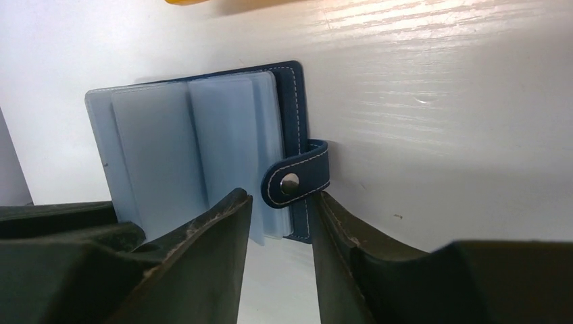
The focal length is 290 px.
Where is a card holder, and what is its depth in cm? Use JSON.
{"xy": [267, 86], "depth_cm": 14.5}
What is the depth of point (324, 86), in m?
0.14
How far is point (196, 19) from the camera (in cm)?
17.6
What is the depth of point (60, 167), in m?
0.37
